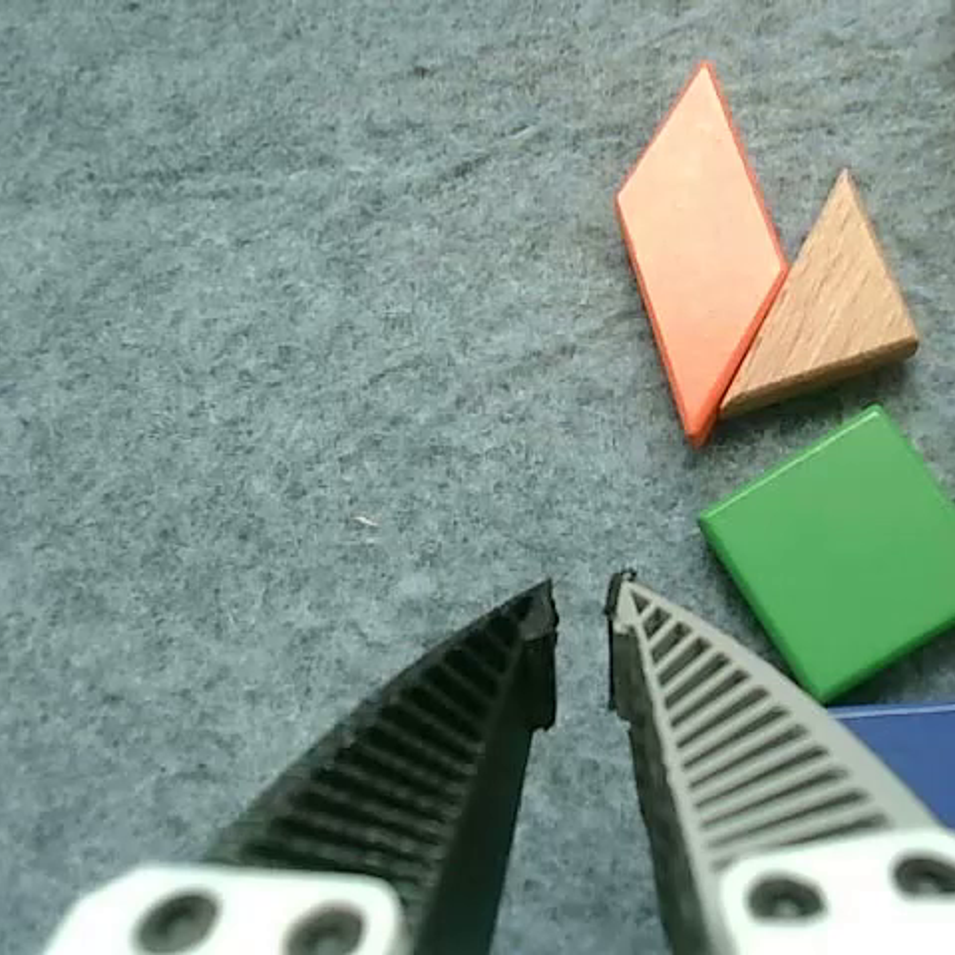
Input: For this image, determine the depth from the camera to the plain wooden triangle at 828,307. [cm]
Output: The depth is 15.0 centimeters.
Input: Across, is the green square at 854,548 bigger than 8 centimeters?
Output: no
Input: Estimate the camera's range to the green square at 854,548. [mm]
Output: 140 millimeters or so.
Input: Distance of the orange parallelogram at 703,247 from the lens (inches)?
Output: I'd say 6.2 inches.
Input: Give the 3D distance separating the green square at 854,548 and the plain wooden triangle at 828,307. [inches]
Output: Best guess: 1.6 inches.
